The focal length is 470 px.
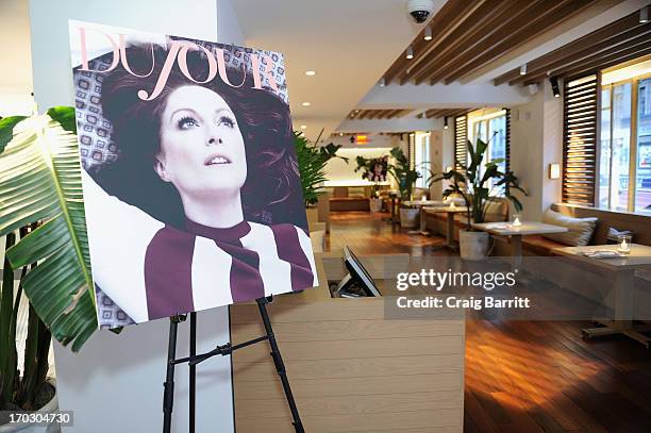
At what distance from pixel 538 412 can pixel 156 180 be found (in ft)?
8.10

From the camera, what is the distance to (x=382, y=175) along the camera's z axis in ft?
48.4

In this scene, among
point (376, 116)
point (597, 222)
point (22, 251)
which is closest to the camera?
point (22, 251)

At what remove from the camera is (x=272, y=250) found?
1563mm

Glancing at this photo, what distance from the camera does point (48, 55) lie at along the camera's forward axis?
191cm

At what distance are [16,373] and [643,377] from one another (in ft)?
11.9

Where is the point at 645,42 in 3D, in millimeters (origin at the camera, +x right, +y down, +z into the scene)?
(3201, -1747, 4746)

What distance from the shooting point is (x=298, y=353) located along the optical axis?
7.04ft

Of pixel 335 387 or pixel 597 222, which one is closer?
pixel 335 387

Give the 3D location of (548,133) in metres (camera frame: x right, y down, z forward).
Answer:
(3.21, -1.19, 6.82)

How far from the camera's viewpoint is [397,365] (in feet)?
7.09

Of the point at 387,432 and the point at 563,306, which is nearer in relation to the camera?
the point at 387,432

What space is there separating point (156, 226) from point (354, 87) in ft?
15.0

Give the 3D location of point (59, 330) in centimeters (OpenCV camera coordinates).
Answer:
(-74, 32, 132)

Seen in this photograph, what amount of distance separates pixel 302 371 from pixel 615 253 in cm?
297

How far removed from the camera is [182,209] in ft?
4.64

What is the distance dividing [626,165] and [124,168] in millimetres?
6322

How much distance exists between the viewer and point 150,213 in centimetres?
136

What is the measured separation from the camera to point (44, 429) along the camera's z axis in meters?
1.86

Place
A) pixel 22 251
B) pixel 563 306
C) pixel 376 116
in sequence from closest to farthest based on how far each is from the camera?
pixel 22 251, pixel 563 306, pixel 376 116

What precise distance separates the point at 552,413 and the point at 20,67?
5.87 m

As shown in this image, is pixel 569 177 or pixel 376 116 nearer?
pixel 569 177

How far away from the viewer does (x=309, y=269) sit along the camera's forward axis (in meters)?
1.64
